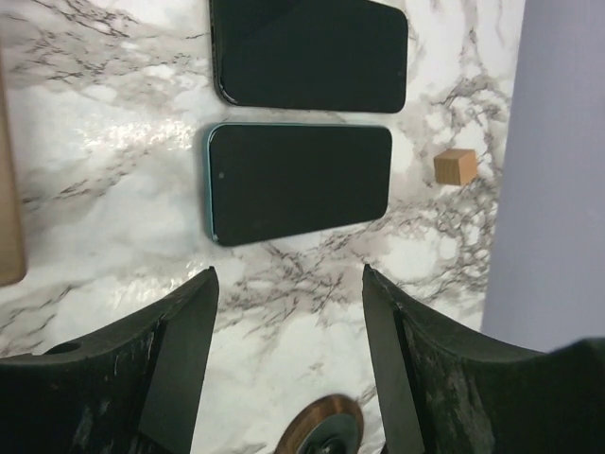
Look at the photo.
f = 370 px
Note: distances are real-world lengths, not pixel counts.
- est. distance the spot at pixel x=164, y=97 to the spot at pixel x=0, y=163: 0.080 m
- camera range gap the spot at pixel x=341, y=66 over the spot at pixel x=164, y=266: 0.036 m
- the spot at pixel x=0, y=163 depth from viewpoint: 0.137 m
- the spot at pixel x=167, y=164 range from camera: 0.197 m
